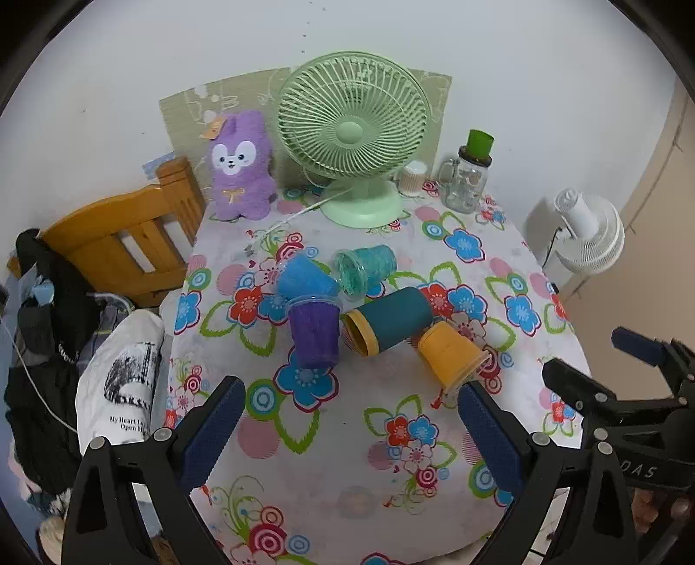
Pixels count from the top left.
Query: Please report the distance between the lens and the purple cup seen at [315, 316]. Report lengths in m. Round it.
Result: Depth: 0.32 metres.
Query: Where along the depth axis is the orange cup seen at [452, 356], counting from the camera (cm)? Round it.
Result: Approximately 30 centimetres.
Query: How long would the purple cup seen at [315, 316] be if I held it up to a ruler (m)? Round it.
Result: around 0.09 metres
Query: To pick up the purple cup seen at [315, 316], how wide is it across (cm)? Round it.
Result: Best guess: 6 centimetres.
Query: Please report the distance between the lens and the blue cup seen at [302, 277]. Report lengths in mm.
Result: Roughly 358 millimetres from the viewpoint.
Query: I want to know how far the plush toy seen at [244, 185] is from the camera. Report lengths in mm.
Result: Depth: 443 millimetres.
